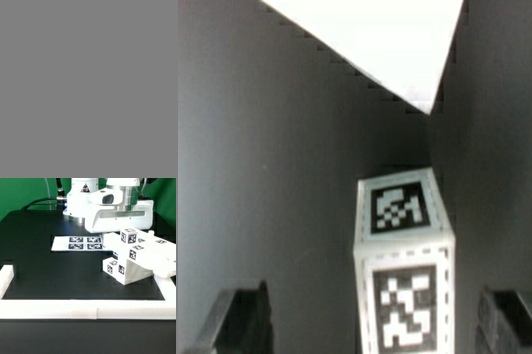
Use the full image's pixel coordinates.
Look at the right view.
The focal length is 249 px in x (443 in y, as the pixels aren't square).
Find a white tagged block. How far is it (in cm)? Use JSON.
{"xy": [404, 261], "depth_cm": 7.8}
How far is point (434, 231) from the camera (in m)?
0.078
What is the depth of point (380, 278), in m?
0.080
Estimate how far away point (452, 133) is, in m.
0.100
